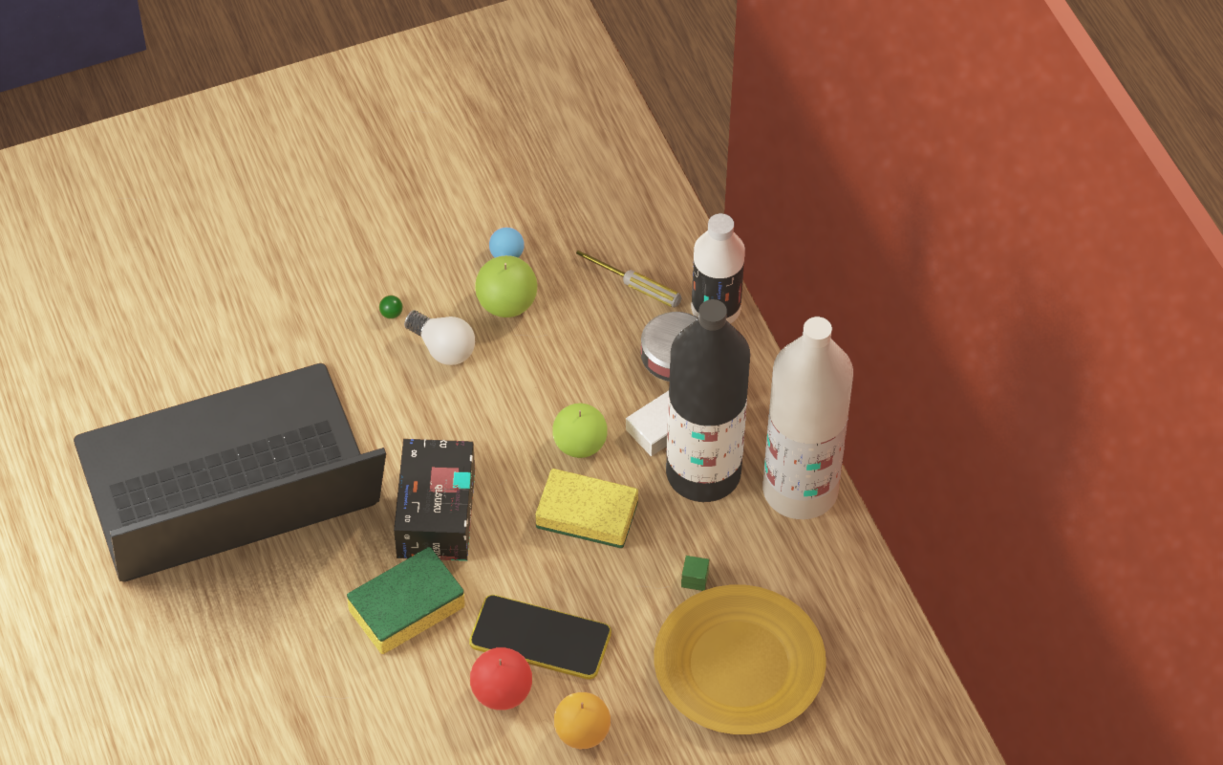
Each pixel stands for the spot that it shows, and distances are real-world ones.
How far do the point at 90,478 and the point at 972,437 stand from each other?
1100 mm

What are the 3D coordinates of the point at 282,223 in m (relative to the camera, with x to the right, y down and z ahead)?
(-0.407, -0.197, 3.613)

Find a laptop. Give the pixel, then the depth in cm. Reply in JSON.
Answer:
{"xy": [224, 463], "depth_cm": 339.2}

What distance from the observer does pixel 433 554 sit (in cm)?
329.5

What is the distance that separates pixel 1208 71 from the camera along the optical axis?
4.854 meters

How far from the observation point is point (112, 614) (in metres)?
3.287

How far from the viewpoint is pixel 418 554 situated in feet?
10.810

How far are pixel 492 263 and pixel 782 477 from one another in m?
0.458

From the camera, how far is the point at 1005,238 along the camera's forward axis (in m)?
3.365

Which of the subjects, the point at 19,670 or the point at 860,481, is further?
the point at 860,481

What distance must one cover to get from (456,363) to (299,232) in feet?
0.956

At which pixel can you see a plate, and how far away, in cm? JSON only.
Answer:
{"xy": [740, 659], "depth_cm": 325.4}

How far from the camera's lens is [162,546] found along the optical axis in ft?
10.590

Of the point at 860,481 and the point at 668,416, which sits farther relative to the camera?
the point at 860,481

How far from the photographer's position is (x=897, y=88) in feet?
11.635

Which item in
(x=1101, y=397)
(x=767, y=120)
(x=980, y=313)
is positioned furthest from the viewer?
(x=767, y=120)

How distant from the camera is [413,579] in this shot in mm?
3276

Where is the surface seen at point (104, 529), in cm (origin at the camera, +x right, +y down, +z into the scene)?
(-57.9, 16.8, 333.8)

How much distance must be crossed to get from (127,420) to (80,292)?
21.2 cm
